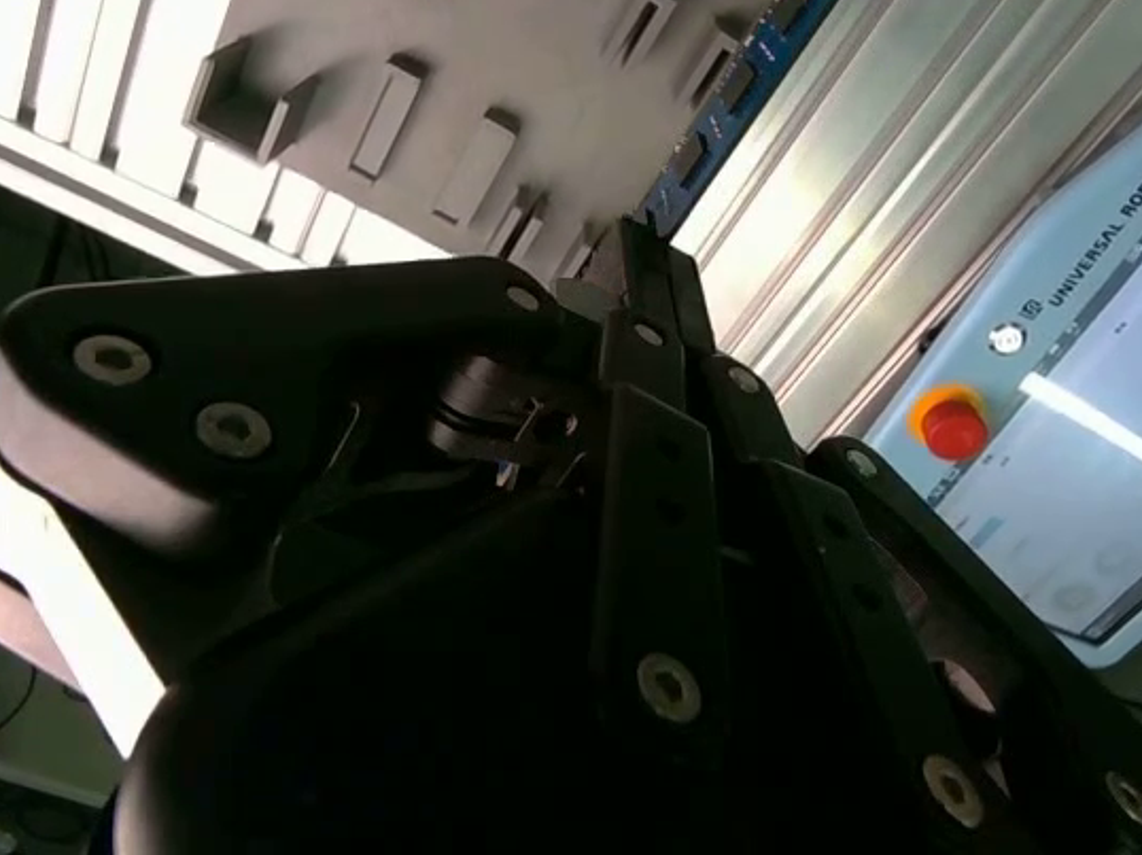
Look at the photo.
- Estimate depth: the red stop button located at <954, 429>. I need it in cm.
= 40.2
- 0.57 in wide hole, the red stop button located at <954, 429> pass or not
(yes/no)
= no
